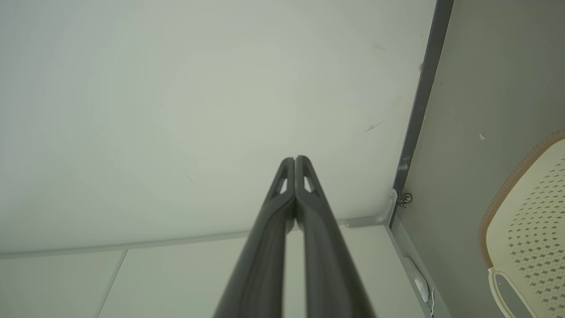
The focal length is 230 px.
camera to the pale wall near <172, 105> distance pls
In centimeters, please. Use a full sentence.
The camera sees the pale wall near <172, 105> at a depth of 67.4 cm.

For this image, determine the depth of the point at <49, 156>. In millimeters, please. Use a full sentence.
From where the picture was taken, the point at <49, 156> is about 750 mm away.

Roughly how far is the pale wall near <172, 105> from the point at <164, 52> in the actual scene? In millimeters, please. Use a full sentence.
A string stretched from the pale wall near <172, 105> to the point at <164, 52> would measure 148 mm.

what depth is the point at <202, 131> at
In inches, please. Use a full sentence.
From where the picture was taken, the point at <202, 131> is about 28.9 in away.

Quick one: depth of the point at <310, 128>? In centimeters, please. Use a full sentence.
Measured from the camera, the point at <310, 128> is 75.6 cm away.

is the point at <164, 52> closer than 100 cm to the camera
yep

